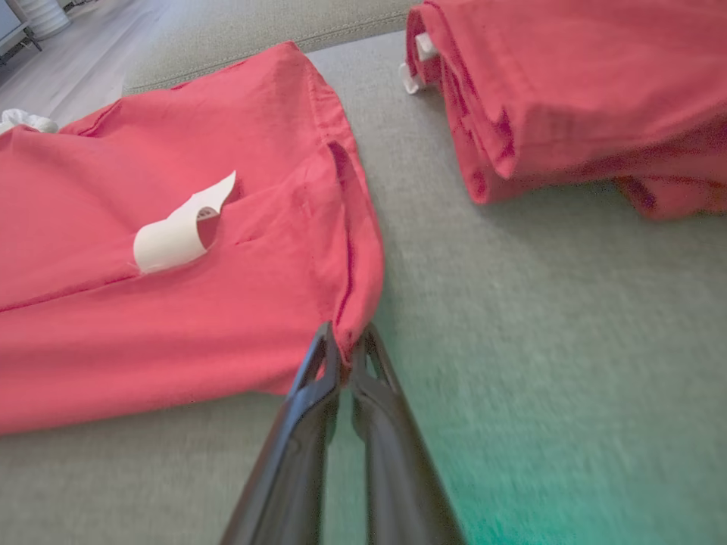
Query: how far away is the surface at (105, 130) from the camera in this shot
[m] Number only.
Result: 0.229
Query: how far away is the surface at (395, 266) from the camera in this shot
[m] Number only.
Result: 0.138
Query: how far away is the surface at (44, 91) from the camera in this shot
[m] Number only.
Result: 1.684
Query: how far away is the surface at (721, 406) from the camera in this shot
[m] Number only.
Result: 0.097
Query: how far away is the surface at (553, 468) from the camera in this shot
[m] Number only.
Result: 0.095
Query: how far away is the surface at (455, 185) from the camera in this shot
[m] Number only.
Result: 0.158
